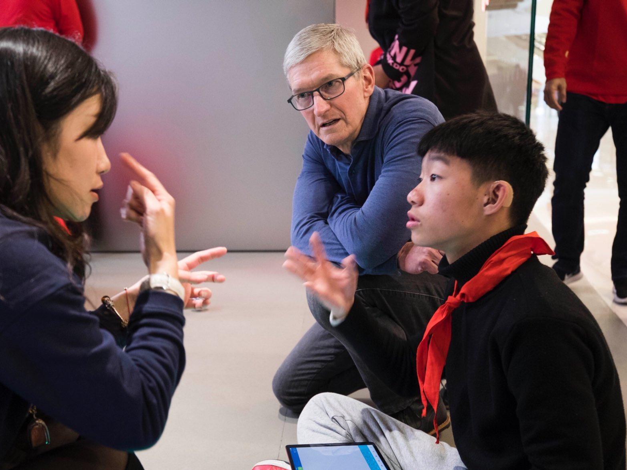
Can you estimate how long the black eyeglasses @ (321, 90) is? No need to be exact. About 0.2 m
